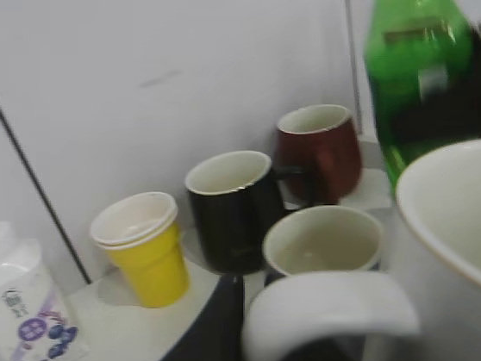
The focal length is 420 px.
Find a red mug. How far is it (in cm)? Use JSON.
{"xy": [316, 135], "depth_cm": 43.3}
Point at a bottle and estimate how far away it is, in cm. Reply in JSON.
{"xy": [15, 301], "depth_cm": 31.0}
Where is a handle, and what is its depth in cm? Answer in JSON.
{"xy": [284, 172], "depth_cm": 40.4}
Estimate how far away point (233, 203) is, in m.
0.363
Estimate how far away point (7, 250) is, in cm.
31.3
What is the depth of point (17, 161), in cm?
37.3
